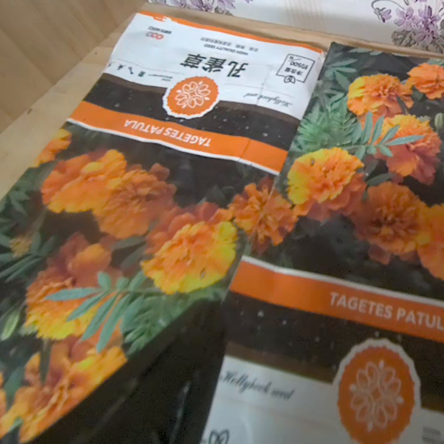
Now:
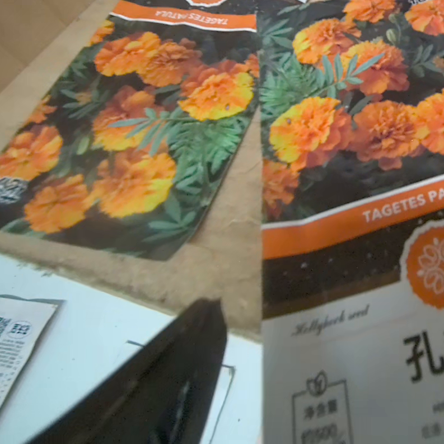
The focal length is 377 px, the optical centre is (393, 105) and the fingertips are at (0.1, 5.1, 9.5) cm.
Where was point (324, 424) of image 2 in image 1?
out of view
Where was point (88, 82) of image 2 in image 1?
[29, 220]
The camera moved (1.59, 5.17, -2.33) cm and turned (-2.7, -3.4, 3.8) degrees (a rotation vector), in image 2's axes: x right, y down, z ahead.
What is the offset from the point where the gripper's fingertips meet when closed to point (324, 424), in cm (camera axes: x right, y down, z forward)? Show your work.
Same point in image 1: out of view, so can't triangulate
Depth ≈ 9.7 cm
Right of the camera ≈ -1.8 cm
Down from the camera ≈ 7.7 cm
From the fingertips = (right, down, depth) - fingertips = (-1.8, 7.7, 9.7) - (0.1, 5.1, 9.5) = (-1.9, 2.6, 0.2) cm
Would the fingertips close on that exact spot? no
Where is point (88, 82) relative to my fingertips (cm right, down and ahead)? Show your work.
Same point in image 1: (29, 220)
Lens distortion: small
With the camera's turn undone = (29, 220) rotated by (2.7, 3.4, -3.8) degrees = (82, 217)
Shift in y = 217 - 82 = 135 px
Pixels from centre = 217 - 105 = 112 px
Depth = (focal length × move down - pixels from centre × move ahead) / shift = (377 × 5.17 - 112 × (-2.33)) / 135 = (1949.09 - (-260.96)) / 135 = 2210.05 / 135 = 16.4 cm
Right of the camera = (x - centre x) × depth / focal length = (88 - 393) × 16.4 / 377 = -13.3 cm
Down from the camera = (y - centre y) × depth / focal length = (82 - 105) × 16.4 / 377 = -1.0 cm
From the fingertips = (right, down, depth) - fingertips = (-13.3, -1.0, 16.4) - (0.1, 5.1, 9.5) = (-13.4, -6.1, 6.9) cm
Would the fingertips close on that exact spot? no
